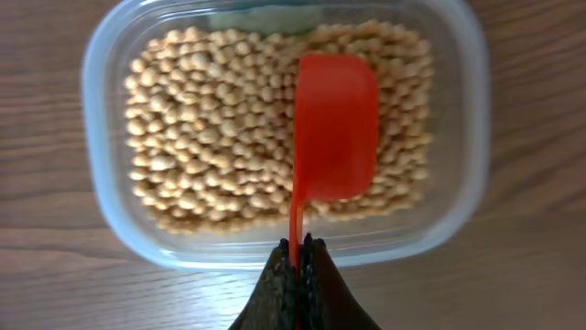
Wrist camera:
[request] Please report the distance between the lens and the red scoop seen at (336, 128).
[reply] approx. 10.8 cm
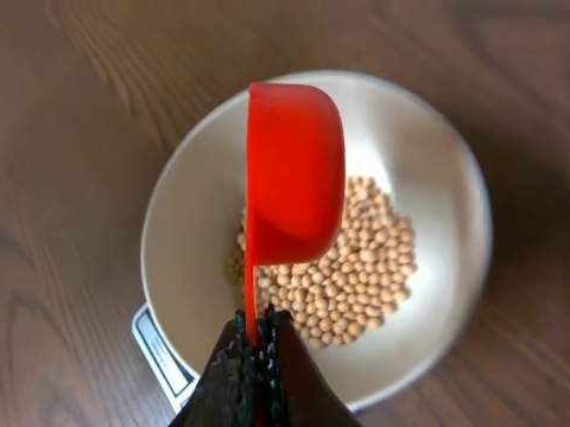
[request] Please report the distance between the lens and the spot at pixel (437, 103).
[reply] approx. 29.1 cm
